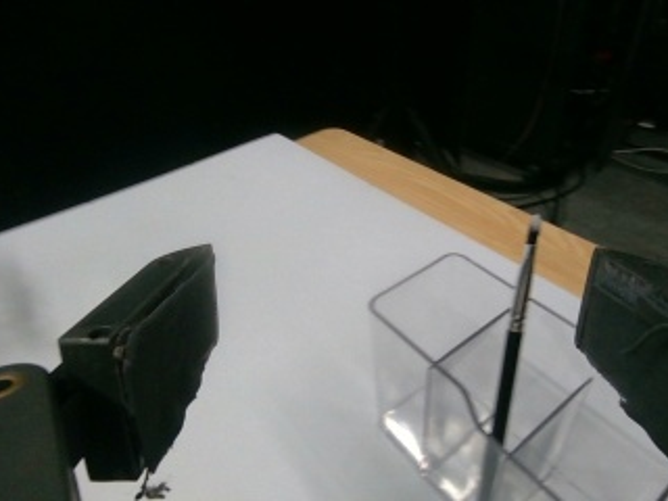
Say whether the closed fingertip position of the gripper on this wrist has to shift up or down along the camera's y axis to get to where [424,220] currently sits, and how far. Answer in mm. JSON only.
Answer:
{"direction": "up", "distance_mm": 36}

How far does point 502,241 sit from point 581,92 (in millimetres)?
1385

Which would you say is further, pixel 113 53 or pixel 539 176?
pixel 539 176

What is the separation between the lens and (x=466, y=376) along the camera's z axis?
20.7 centimetres

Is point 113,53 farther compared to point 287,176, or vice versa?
point 113,53

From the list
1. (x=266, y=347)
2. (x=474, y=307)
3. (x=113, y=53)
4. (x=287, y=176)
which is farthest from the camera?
(x=113, y=53)

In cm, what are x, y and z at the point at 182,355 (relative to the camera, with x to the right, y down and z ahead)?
(-2.6, 1.8, 7.9)

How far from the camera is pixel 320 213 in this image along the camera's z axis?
46.0 centimetres

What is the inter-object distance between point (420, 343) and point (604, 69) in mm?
1749

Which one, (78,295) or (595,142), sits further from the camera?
(595,142)

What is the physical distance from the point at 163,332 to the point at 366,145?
57.1cm

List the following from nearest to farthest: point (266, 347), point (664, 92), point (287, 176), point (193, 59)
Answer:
point (266, 347)
point (287, 176)
point (193, 59)
point (664, 92)

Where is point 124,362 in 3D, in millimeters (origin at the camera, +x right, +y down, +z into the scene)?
(-29, 15, 63)

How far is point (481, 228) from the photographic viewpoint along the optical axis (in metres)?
0.45

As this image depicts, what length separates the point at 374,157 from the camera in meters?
0.59

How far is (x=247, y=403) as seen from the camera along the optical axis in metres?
0.29

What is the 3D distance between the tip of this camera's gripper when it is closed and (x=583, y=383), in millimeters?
125

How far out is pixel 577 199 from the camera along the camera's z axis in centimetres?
157.6

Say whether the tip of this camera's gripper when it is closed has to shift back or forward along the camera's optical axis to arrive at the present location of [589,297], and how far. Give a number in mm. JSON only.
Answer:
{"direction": "back", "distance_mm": 24}

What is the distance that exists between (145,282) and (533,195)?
5.571 ft

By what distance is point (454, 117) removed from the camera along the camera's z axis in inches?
61.23

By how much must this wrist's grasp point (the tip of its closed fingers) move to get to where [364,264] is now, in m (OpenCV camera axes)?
(0.013, 0.005, 0.282)

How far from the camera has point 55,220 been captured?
1.621 ft

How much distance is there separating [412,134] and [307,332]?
136.9cm

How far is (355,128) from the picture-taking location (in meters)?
1.55

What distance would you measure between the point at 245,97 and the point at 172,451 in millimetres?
1086

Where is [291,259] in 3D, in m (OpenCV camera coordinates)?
(-0.037, 0.008, 0.406)
